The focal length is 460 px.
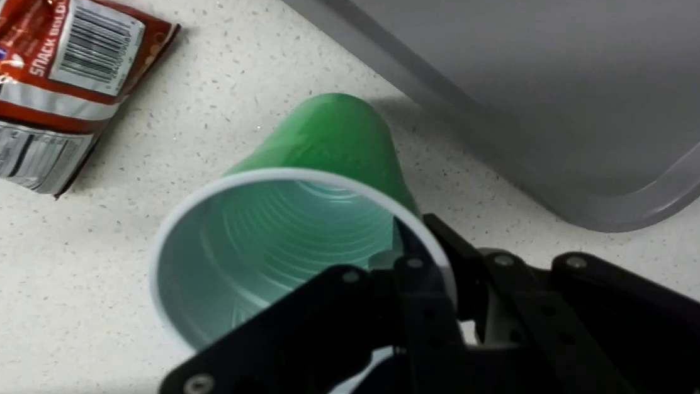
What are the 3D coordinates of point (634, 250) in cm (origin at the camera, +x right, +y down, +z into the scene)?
(20.6, 3.9, 34.2)

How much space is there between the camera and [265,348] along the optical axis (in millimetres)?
95

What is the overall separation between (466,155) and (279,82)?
0.126m

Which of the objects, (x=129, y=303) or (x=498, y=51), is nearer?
(x=498, y=51)

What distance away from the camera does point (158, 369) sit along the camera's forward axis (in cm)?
36.7

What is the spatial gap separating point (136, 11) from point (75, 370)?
288 millimetres

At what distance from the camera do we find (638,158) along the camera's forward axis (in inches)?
12.04

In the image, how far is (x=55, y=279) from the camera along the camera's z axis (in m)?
0.321

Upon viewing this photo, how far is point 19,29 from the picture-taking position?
0.654ft

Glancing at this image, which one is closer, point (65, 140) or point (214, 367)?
point (214, 367)

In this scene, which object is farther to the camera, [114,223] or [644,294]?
[114,223]

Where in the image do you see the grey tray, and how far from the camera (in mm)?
[560,85], 279 mm

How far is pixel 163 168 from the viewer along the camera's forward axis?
0.943 ft

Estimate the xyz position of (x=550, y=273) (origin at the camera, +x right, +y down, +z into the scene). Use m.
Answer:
(0.053, 0.020, 0.123)

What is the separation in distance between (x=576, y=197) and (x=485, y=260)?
0.724ft

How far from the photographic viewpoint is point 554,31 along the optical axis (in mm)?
263

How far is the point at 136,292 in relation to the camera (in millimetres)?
331

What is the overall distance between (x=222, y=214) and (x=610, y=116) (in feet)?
0.810

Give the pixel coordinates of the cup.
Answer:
(335, 132)
